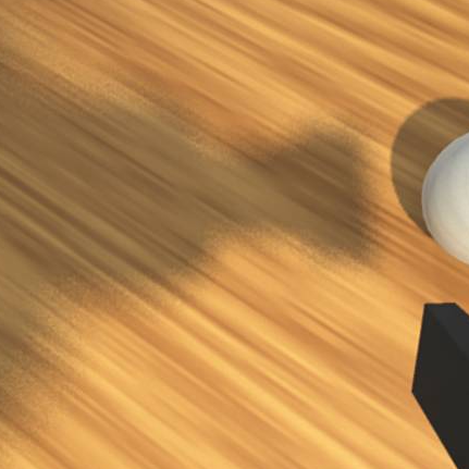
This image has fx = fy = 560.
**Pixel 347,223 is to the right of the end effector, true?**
yes

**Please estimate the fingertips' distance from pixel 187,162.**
10.6 cm

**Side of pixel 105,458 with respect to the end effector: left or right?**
left

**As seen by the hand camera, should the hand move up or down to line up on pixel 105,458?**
down

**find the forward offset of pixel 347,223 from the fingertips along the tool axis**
8.6 cm

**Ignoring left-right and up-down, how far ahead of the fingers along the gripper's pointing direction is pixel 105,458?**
5.8 cm

